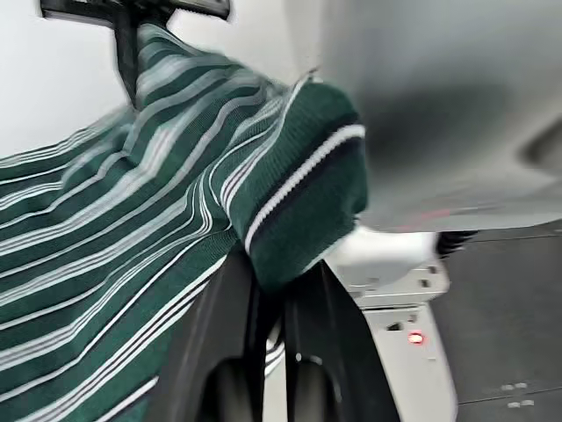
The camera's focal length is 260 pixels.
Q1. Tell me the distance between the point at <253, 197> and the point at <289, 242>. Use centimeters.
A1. It's about 1.4cm.

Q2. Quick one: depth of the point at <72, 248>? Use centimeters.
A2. I'd say 16.9cm.

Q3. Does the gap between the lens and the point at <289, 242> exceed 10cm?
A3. No

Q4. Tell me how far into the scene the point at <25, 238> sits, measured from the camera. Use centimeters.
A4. That's 17.2cm.

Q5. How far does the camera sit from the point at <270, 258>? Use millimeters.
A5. The depth is 62mm.

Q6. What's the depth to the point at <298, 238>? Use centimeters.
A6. Looks like 6.0cm.

